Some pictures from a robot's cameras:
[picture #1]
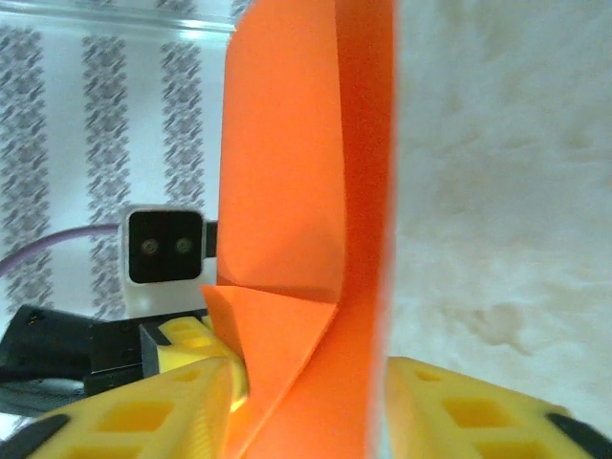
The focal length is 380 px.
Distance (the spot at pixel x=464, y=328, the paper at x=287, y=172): 19 cm
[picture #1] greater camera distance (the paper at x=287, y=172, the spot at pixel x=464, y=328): the spot at pixel x=464, y=328
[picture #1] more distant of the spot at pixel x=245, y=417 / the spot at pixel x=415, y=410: the spot at pixel x=245, y=417
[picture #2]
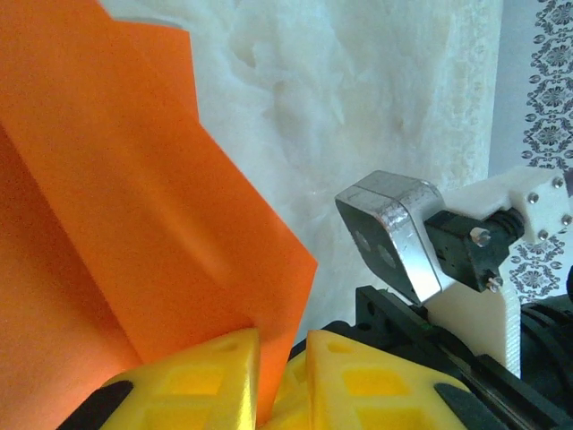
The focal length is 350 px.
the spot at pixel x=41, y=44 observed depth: 7 cm
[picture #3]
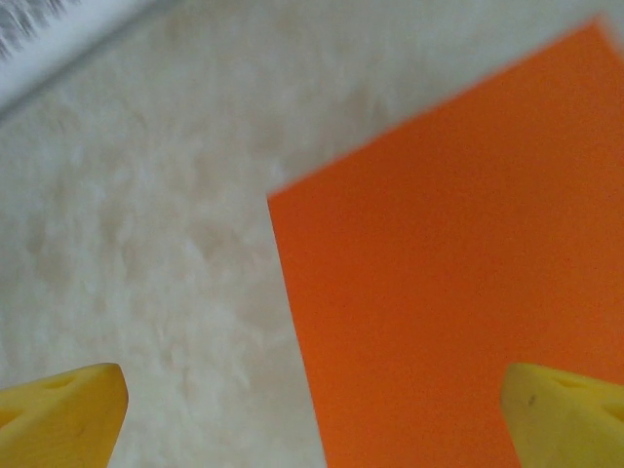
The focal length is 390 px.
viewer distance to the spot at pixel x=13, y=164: 48 cm
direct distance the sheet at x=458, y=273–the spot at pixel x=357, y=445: 10 cm
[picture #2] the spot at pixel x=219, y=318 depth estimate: 9 cm
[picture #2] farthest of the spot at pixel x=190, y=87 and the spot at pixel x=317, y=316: the spot at pixel x=317, y=316
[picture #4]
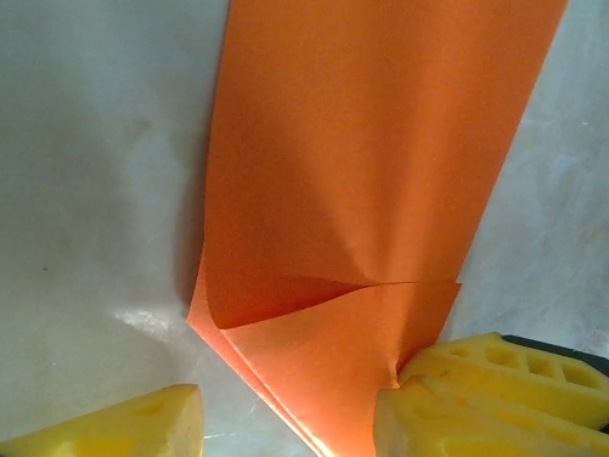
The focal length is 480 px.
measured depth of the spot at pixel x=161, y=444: 7 cm
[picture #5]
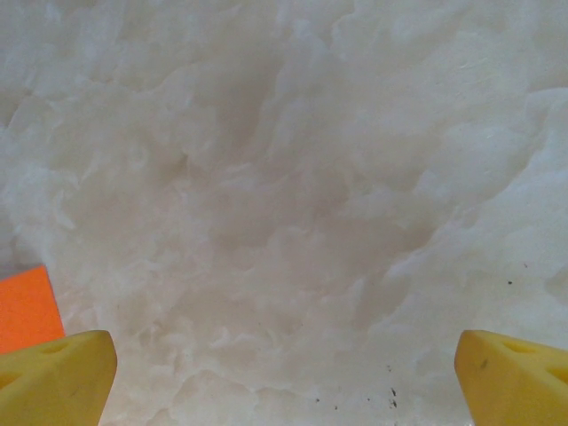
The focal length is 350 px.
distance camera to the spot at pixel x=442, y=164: 14 cm
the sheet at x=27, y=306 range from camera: 20 cm
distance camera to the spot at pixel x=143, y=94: 19 cm
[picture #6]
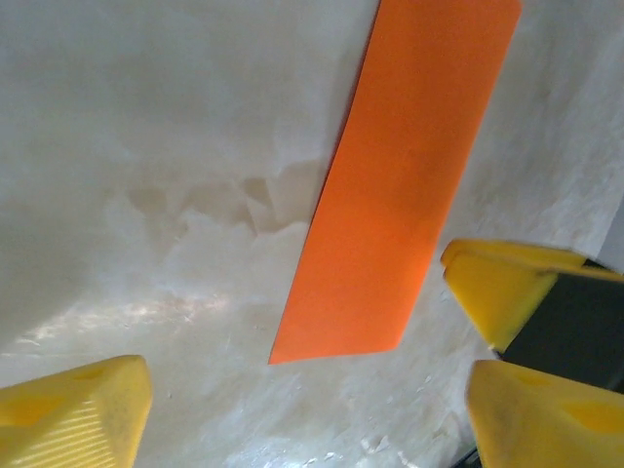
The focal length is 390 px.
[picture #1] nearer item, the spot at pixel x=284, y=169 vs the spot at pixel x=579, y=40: the spot at pixel x=284, y=169
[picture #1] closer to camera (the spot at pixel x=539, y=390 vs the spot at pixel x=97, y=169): the spot at pixel x=539, y=390
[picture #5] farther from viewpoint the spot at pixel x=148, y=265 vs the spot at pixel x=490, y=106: the spot at pixel x=148, y=265
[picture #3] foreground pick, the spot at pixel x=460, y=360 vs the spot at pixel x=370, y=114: the spot at pixel x=460, y=360
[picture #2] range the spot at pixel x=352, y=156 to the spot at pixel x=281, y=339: 13 cm
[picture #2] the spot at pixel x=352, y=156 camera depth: 20 cm
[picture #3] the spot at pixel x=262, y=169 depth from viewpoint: 26 cm
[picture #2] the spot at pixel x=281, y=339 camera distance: 10 cm
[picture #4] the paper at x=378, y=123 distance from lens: 10 cm
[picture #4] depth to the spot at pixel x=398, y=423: 8 cm
